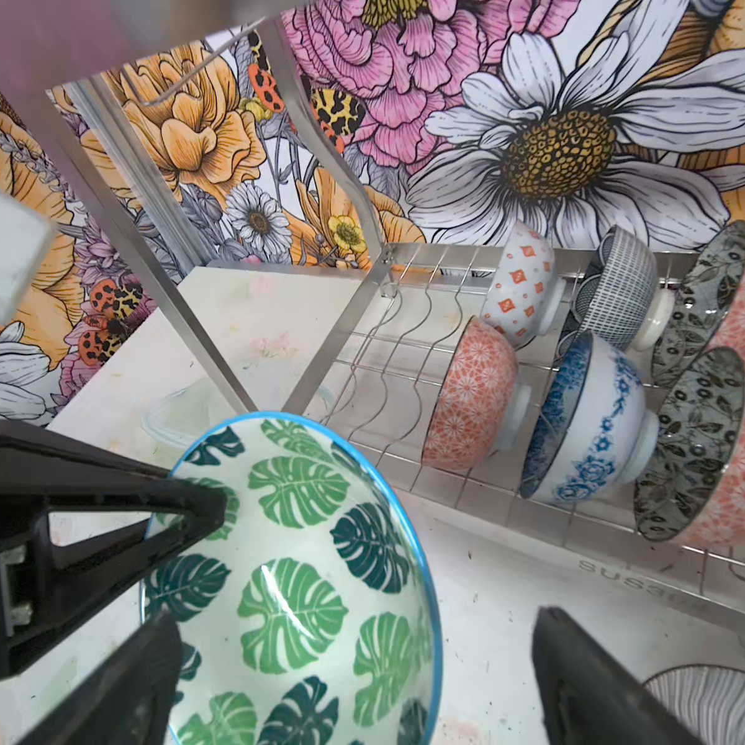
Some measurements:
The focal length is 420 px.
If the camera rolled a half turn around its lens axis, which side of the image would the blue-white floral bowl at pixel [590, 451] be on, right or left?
left
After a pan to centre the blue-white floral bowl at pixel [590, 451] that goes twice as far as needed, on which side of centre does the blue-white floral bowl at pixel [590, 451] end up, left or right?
left
